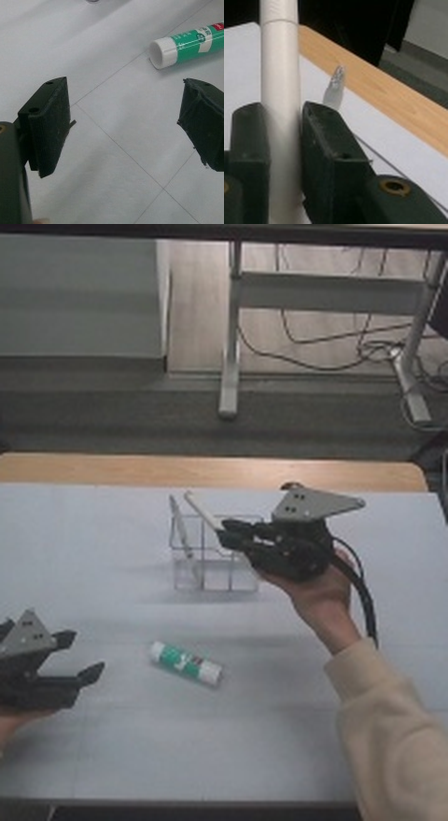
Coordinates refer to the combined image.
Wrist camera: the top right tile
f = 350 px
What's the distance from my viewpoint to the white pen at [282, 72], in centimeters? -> 9 centimeters
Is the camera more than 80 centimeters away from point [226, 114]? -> nope
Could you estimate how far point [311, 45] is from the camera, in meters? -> 0.57 meters
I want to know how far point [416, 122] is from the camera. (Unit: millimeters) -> 449 millimeters
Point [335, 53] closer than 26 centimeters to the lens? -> nope
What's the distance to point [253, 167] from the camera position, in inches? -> 3 inches
